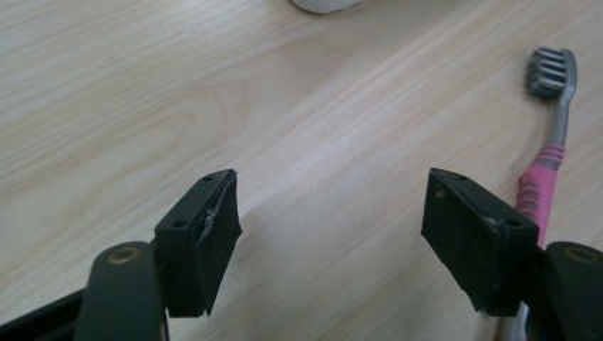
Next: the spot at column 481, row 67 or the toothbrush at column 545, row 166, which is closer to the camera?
the toothbrush at column 545, row 166
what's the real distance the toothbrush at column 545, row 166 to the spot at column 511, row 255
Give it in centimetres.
9.5 cm
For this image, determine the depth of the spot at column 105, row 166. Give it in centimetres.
13.3 cm
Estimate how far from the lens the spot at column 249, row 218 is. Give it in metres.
0.129 m
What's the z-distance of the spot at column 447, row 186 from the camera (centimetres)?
8.7 cm
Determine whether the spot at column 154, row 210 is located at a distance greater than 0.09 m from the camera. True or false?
true
